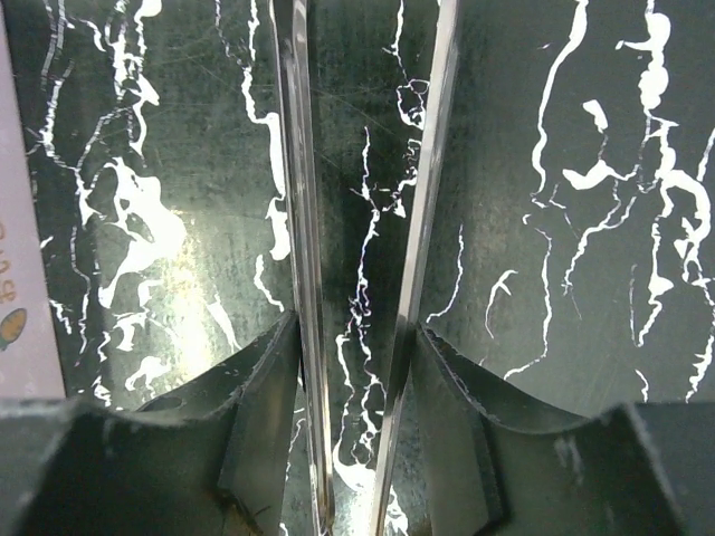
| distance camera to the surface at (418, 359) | 13 centimeters |
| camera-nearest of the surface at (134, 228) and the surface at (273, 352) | the surface at (273, 352) |
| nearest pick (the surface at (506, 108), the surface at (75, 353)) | the surface at (506, 108) |
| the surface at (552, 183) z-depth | 15 centimeters |
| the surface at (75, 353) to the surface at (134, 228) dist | 6 centimeters |
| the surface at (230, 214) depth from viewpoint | 16 centimeters |
